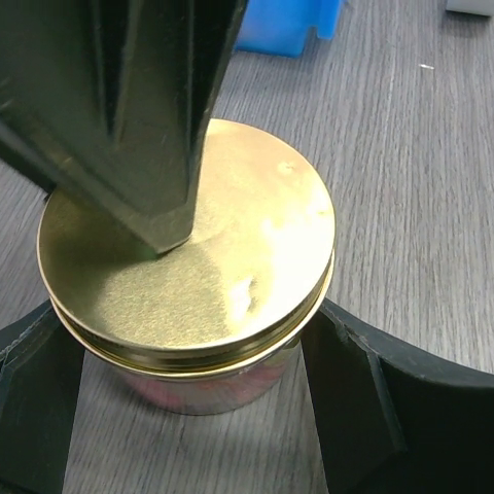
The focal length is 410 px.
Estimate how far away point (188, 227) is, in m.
0.104
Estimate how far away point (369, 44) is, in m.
0.257
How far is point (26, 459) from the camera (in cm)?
8.8
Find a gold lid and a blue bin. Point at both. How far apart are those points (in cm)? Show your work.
Gold lid: at (201, 306), depth: about 9.4 cm
Blue bin: at (277, 26), depth: about 23.7 cm
Offset across the image: about 15.1 cm
Depth offset = 23.7 - 9.4 = 14.3 cm
Distance = sqrt(offset across the image^2 + depth offset^2) = sqrt(15.1^2 + 14.3^2) = 20.8 cm
